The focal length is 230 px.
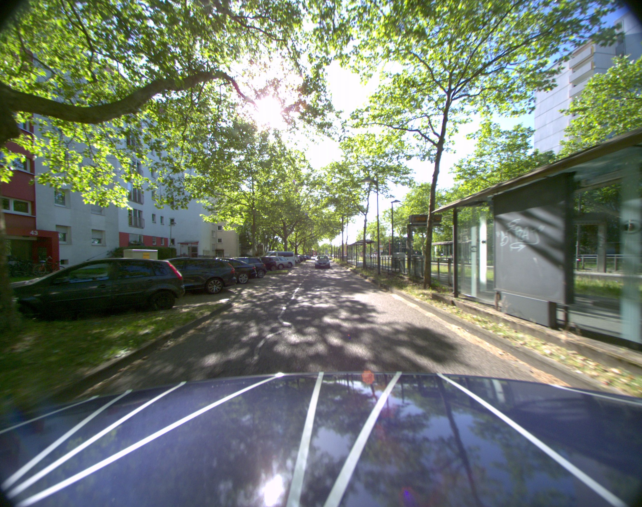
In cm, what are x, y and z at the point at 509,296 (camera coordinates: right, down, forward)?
(335, 78, 408)

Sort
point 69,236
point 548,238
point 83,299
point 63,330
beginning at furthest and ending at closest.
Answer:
point 69,236 > point 83,299 > point 63,330 > point 548,238

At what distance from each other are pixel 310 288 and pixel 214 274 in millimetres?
4361

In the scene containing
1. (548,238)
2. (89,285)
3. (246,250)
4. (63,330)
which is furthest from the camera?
(246,250)

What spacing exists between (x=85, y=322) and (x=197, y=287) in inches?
131

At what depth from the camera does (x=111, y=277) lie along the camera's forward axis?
18.3 ft

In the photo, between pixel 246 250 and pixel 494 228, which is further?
pixel 246 250

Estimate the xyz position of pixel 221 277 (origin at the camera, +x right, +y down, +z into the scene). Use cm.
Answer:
(-408, 100, 942)

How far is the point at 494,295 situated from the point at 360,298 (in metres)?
4.67

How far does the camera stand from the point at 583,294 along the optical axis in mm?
7934

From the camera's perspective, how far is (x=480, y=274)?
19.3 ft

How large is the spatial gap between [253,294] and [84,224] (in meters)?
19.2

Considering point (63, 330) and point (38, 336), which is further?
point (63, 330)

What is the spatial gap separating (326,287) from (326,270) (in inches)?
503

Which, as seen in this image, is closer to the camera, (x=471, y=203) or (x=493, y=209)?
(x=493, y=209)

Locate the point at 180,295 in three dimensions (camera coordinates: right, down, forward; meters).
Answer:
(-4.02, 1.19, 6.56)

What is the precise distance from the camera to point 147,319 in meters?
5.77

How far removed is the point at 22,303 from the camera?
14.9 feet

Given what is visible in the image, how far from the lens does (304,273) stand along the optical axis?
837 inches

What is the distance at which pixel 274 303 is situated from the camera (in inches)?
321

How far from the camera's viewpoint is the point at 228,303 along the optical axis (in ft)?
26.6

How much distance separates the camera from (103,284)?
21.3ft

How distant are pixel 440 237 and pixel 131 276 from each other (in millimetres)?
73927
